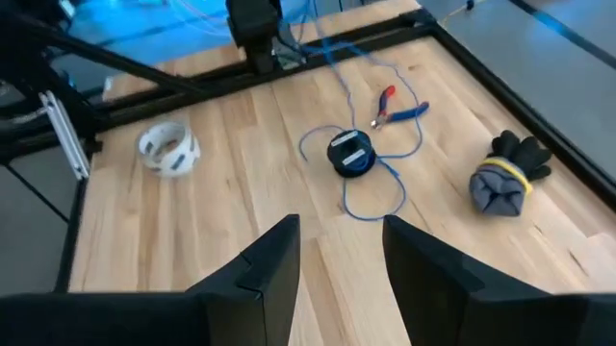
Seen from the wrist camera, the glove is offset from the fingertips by 247mm to the right.
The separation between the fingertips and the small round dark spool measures 350mm.
